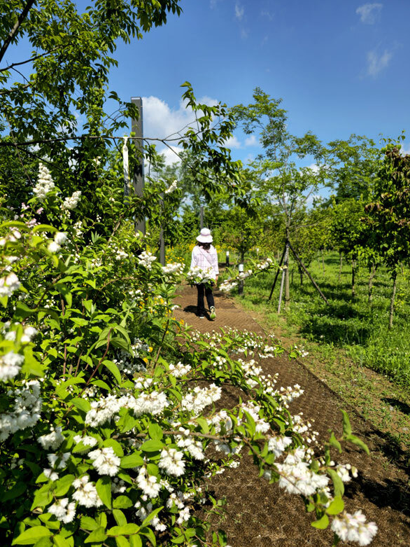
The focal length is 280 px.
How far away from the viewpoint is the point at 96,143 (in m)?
3.04

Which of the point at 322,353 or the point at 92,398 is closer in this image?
the point at 92,398

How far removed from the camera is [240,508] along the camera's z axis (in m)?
2.47

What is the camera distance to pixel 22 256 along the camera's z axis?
102cm

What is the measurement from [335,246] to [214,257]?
7.39 m

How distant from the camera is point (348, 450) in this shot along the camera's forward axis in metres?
3.30

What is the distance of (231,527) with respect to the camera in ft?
7.52

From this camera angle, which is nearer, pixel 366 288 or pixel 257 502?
pixel 257 502

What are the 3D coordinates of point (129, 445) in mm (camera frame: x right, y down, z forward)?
(-334, 756, 1207)

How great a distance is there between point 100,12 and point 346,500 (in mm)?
6116

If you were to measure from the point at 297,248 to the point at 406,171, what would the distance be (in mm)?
6739

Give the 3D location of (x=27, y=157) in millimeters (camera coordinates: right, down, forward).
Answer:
(-2562, -1678, 3971)

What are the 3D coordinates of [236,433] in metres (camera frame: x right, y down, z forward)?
(0.11, 0.57, 0.98)

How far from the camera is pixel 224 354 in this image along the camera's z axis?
161 cm

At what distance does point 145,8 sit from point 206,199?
1543mm

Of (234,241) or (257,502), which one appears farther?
(234,241)

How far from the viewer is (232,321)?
25.6 ft

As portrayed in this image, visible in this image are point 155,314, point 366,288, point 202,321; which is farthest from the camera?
point 366,288

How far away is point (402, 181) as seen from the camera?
212 inches

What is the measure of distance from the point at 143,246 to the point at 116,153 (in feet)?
4.71

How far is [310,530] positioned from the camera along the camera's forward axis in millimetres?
2309

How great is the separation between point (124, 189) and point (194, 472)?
2.51 m

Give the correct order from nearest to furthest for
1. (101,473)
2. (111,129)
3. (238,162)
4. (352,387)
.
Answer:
1. (101,473)
2. (238,162)
3. (111,129)
4. (352,387)
